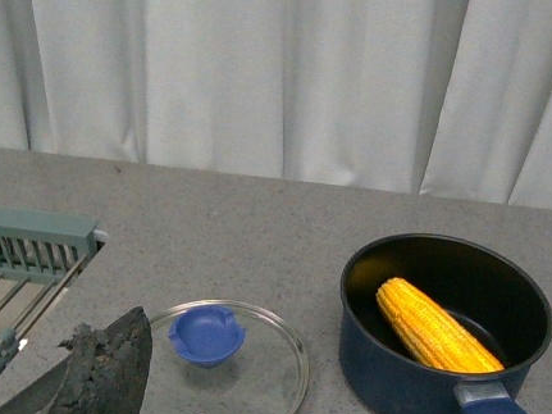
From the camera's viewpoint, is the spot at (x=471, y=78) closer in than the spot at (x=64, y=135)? yes
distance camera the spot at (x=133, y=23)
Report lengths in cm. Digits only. 68.9
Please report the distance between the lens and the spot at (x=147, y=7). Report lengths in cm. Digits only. 66.0
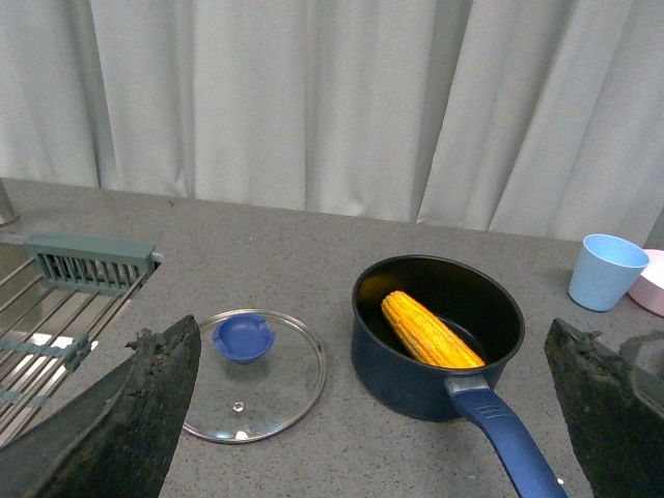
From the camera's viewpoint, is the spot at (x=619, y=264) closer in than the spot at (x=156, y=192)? yes
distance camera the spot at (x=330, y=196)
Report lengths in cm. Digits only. 72.8
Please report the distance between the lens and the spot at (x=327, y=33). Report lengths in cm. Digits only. 58.2
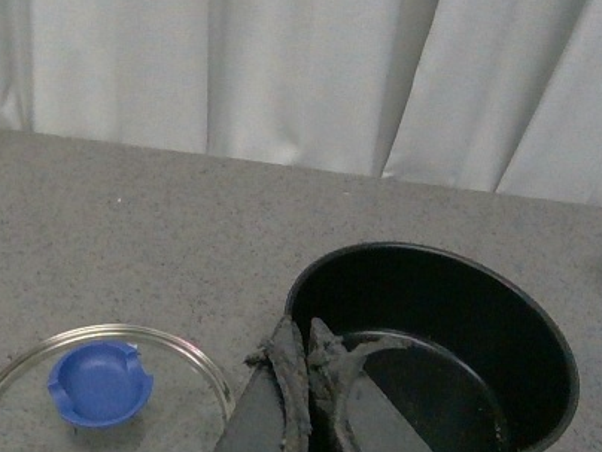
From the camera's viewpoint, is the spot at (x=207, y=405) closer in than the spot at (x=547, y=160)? yes
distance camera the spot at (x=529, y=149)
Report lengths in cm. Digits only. 63.9
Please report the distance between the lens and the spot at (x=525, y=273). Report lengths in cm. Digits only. 56.6
